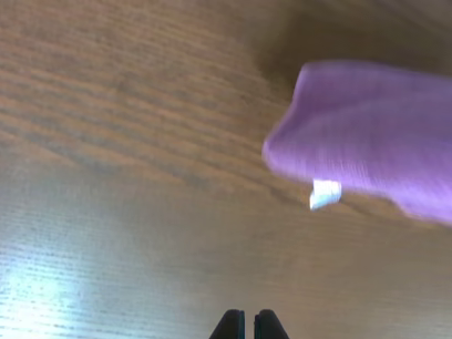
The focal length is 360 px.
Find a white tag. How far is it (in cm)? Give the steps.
Location: (326, 194)
Opposite edges: (310, 194), (340, 194)
Span in the image = 340 − 310 = 30 px
Actual span ≈ 3.1 cm
Depth = focal length × actual span ÷ span in the image = 360 × 3.1 ÷ 30 = 37.2 cm
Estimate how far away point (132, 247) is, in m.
0.313
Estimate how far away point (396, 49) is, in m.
0.361
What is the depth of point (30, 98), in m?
0.281
